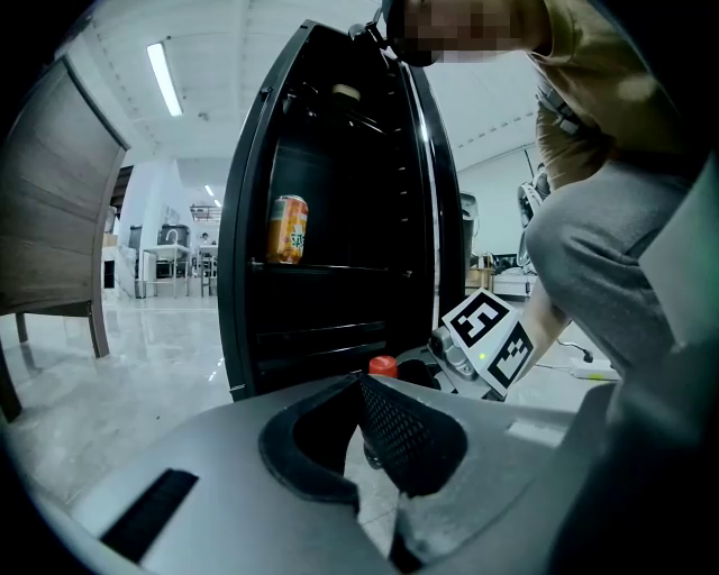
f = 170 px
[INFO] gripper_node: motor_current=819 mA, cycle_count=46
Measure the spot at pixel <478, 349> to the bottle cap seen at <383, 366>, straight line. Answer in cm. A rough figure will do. 9cm.
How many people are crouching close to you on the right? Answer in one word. One
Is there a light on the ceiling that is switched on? Yes, it's lit.
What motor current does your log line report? 819 mA
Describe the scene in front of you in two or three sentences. A tall black cabinet with shelves stands open in a bright room with a shiny pale floor, and an orange can sits on one of its shelves. A person in grey trousers is crouching on the right beside a device with black-and-white square markers. Wooden furniture stands on the left, with tables further back.
